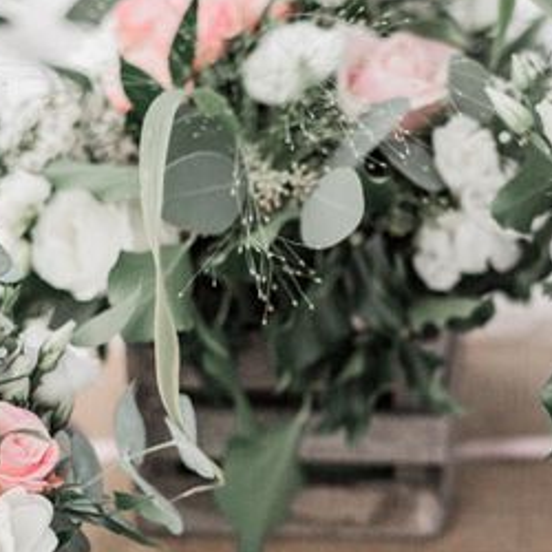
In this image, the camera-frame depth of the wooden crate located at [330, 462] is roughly 138 cm.
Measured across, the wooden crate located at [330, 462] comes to 17 cm.
